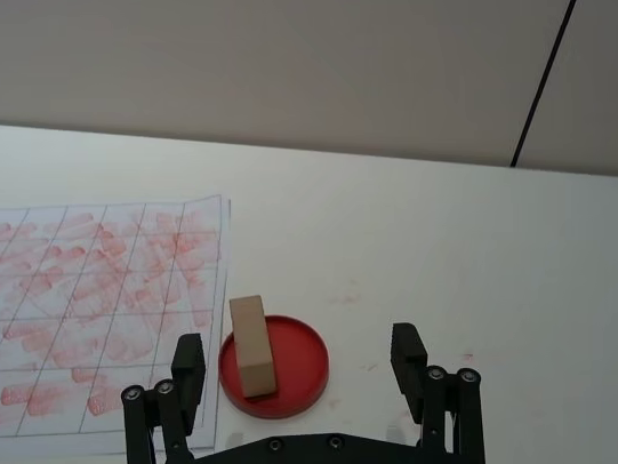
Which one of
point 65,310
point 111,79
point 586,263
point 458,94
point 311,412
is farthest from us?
point 111,79

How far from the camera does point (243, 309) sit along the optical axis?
0.250m

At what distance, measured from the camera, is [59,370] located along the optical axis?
0.874ft

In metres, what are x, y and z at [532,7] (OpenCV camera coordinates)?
(0.161, -0.162, 0.327)

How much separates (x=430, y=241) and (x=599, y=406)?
0.145m

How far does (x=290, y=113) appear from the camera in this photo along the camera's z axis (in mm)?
416

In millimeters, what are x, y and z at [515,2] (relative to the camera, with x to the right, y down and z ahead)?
(149, -165, 326)

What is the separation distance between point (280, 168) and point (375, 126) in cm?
9.5

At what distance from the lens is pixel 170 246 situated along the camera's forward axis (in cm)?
34.0

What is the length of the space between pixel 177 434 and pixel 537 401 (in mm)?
222

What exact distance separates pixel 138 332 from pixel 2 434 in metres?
0.089

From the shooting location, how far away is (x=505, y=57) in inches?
13.90

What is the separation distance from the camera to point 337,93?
39.6 centimetres

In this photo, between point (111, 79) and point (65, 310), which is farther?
point (111, 79)

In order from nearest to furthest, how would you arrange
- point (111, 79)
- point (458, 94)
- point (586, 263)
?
point (586, 263), point (458, 94), point (111, 79)

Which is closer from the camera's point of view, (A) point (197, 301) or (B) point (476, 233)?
(A) point (197, 301)

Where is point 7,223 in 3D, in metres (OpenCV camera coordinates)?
(-0.242, -0.007, 0.348)

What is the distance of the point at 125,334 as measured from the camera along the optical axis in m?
0.287

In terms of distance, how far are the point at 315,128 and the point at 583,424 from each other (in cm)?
30.1

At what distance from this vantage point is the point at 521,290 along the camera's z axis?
12.63 inches

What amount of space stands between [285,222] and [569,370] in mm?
216

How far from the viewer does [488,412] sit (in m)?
0.263

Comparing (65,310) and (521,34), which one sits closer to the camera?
(65,310)
